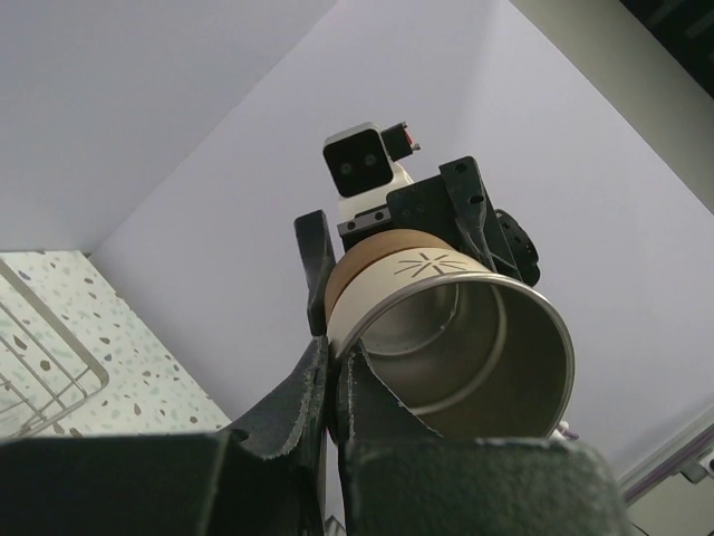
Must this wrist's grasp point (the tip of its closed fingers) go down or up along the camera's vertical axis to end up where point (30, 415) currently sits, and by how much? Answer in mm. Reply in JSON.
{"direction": "down", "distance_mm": 154}

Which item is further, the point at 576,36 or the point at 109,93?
the point at 576,36

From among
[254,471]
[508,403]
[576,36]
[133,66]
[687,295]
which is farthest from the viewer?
[576,36]

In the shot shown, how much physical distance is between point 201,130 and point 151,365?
1.481 feet

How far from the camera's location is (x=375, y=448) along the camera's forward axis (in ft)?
0.109

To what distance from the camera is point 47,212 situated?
0.701 meters

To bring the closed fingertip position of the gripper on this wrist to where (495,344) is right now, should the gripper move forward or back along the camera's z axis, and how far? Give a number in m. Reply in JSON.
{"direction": "forward", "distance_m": 0.024}

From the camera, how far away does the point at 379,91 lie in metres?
0.819

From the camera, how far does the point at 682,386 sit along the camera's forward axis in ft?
2.549

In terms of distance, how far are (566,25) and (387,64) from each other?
1674 mm

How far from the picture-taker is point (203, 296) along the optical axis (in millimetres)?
886

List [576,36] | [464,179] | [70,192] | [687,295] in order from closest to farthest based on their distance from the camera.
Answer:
[464,179], [70,192], [687,295], [576,36]

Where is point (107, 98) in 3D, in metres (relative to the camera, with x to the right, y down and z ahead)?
(-0.360, -0.242, 0.604)

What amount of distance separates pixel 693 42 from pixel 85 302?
2.554m

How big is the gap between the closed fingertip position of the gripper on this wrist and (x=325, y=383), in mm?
48

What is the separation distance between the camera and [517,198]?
0.793 m

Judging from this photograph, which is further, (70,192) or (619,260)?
(619,260)

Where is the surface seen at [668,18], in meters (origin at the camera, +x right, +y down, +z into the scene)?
(1.386, -1.150, 1.960)

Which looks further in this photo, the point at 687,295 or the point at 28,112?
the point at 687,295

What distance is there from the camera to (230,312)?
882 mm

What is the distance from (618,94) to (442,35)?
1643mm

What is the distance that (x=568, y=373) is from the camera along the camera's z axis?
0.141 m

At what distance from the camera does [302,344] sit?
0.871 m

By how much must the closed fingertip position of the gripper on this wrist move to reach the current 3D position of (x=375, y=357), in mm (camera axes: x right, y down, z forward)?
(13, 13, 39)

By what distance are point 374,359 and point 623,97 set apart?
233.8 centimetres

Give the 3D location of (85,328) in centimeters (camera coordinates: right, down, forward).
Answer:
(-46.3, 9.5, 71.5)

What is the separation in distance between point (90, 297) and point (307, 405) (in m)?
0.850
